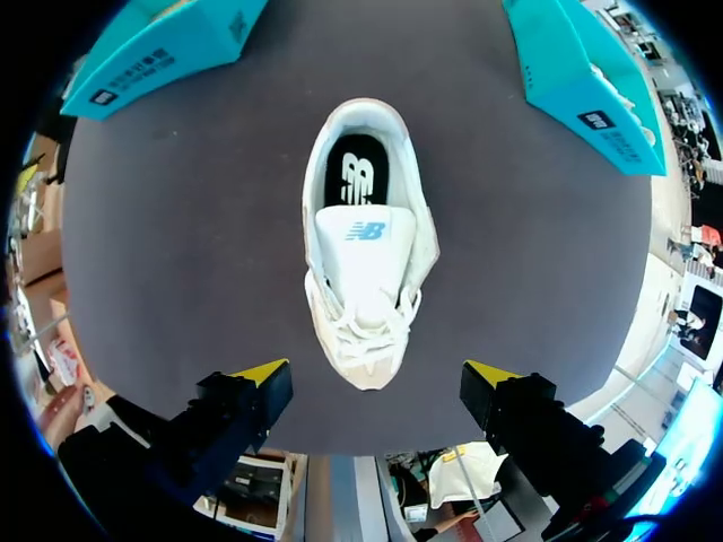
Q1. Wider than 200 millimeters? I mean the shoe @ (364,272).
A1. No

Q2. Please determine how far apart the shoe @ (364,272) and the white tongue @ (364,243) are. Reply in plain English.
A2. Measured in 3D, the distance from the shoe @ (364,272) to the white tongue @ (364,243) is 23 millimeters.

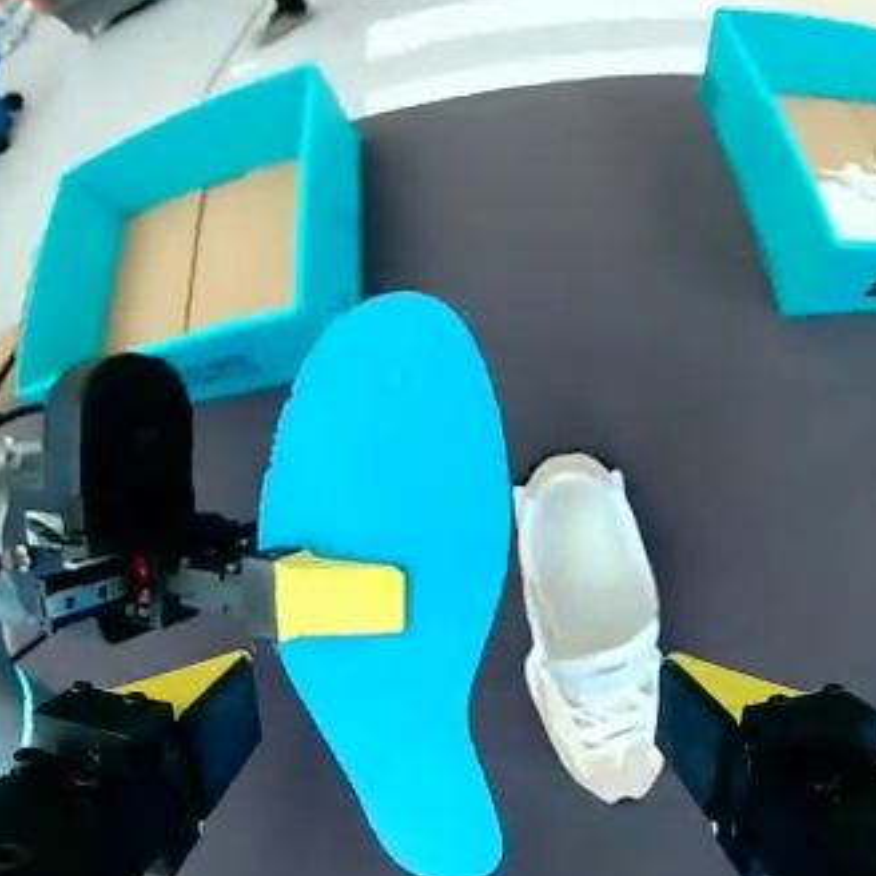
Q3. Wider than 130 millimeters? I mean the insole @ (383,524).
A3. No

